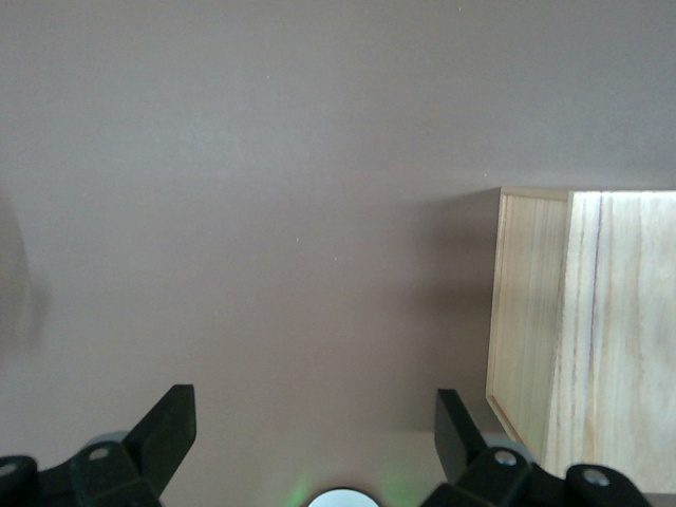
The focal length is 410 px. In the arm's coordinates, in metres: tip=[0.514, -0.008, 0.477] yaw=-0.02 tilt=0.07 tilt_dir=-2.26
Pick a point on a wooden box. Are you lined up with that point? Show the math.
Wooden box: pixel (581, 385)
Spot straight below the gripper: (347, 254)
Gap right in the image ≈ 0.259 m
Gap up in the image ≈ -0.121 m
Image right, in the arm's axes = (cos(yaw), sin(yaw)) = (cos(-0.02), sin(-0.02)) = (1.000, -0.020)
Image up, in the arm's axes = (-sin(yaw), cos(yaw)) = (0.020, 1.000)
Move = gap right · image right + gap up · image up = 0.259 · (1.000, -0.020) + (-0.121) · (0.020, 1.000) = (0.257, -0.126) m
Target = tip + move = (0.514, -0.008) + (0.257, -0.126) = (0.771, -0.134) m
Distance to move = √(0.257² + (-0.126)²) = 0.286 m
Lined up (within 0.02 m)? 0.286 ≥ 0.02, so no
